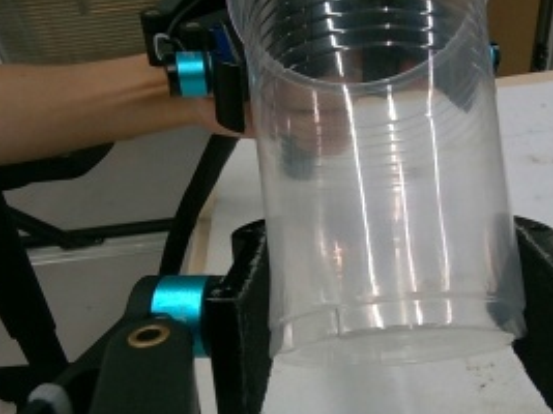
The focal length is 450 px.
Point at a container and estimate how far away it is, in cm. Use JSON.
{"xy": [394, 253], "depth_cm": 7.7}
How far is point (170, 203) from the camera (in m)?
1.673
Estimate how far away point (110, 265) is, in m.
1.442
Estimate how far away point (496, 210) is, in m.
0.084
